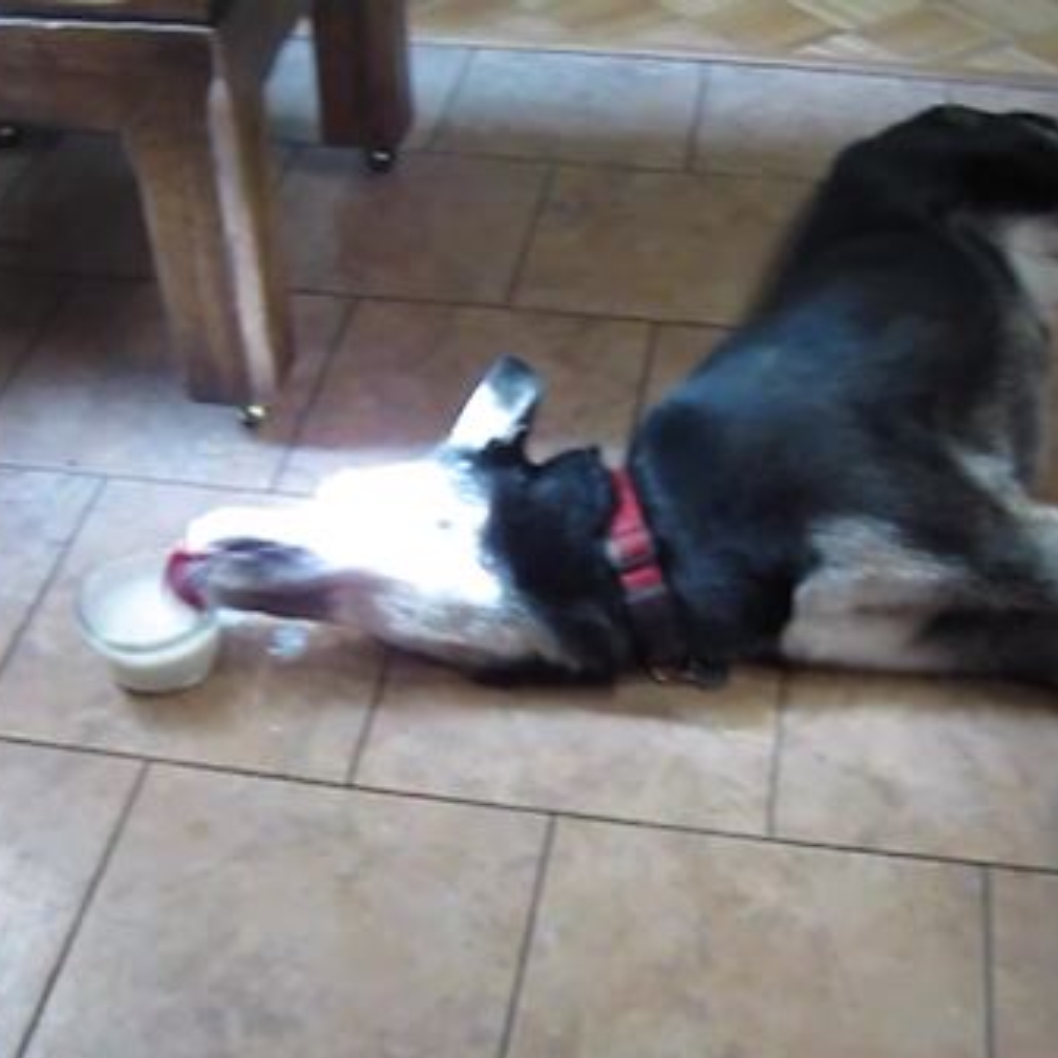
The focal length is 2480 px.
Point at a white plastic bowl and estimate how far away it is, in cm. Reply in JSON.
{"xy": [146, 628], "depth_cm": 203.9}
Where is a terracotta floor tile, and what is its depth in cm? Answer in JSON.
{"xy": [984, 776], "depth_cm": 196.6}
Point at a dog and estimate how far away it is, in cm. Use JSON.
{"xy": [820, 467], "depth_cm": 198.1}
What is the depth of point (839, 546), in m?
1.96
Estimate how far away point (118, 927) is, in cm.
187.5
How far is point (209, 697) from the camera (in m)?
2.04
